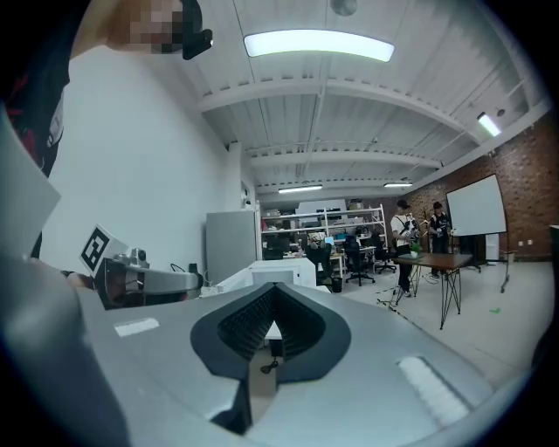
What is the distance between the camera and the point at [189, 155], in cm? The point at [189, 155] sits about 115.9 centimeters away.
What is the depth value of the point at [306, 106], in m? The point at [306, 106] sits about 1.530 meters away.
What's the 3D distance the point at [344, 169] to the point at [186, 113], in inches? It comes to 145.0 inches.
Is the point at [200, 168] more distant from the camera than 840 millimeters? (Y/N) Y
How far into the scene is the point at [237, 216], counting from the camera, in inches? I'd say 50.4 inches.
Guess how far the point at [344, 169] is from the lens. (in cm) The depth is 334.6 centimeters.
